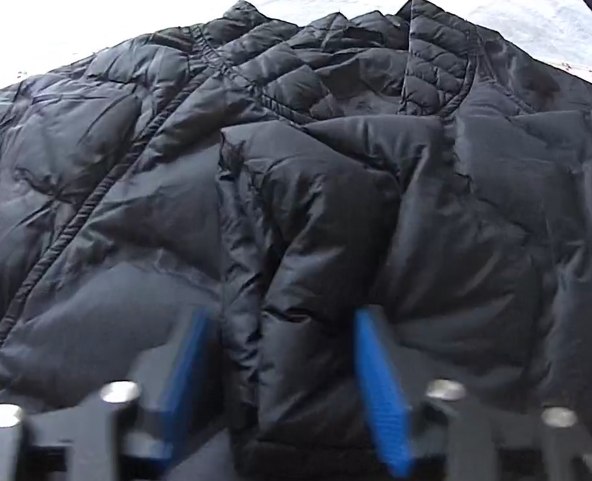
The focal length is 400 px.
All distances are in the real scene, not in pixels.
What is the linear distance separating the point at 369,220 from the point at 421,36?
185 mm

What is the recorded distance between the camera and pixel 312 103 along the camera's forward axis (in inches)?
7.26

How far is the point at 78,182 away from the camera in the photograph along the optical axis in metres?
0.149

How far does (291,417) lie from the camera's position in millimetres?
99

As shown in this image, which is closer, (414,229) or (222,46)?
(414,229)

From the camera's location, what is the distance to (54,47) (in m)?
0.248

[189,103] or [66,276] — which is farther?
[189,103]

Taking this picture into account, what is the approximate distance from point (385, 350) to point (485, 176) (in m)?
0.082

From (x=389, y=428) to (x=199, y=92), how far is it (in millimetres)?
163

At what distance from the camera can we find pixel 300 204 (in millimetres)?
112

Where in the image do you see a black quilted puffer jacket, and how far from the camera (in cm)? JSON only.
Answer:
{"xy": [36, 231], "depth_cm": 13.5}

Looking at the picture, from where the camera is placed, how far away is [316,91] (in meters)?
0.188

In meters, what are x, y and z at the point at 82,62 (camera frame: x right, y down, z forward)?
(-0.125, -0.104, 0.192)

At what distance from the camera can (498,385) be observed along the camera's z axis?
11.1 centimetres

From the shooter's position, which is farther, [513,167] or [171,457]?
[513,167]

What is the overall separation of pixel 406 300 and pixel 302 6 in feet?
0.922

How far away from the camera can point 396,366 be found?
84 millimetres

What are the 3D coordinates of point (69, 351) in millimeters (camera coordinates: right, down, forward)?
(-75, 38, 114)
